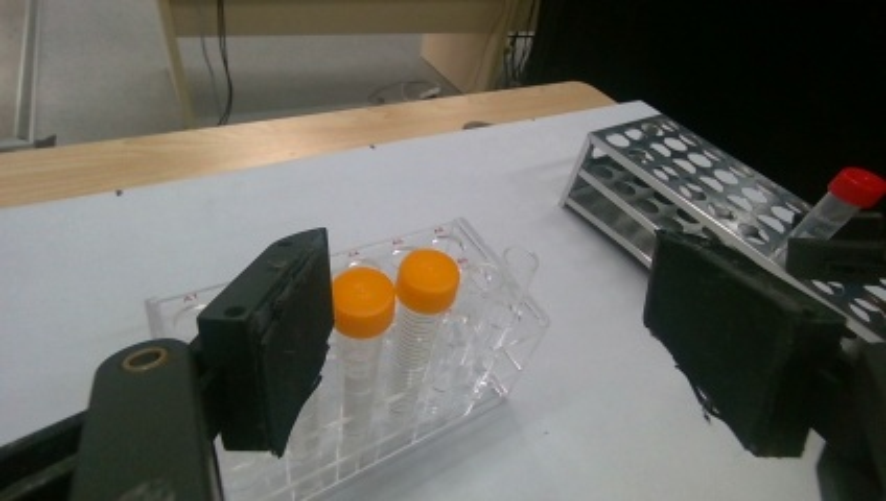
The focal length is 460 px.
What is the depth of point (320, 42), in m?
2.23
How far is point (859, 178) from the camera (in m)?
0.23
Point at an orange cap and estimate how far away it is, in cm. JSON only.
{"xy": [360, 287], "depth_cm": 14.2}
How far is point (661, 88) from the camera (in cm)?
113.5
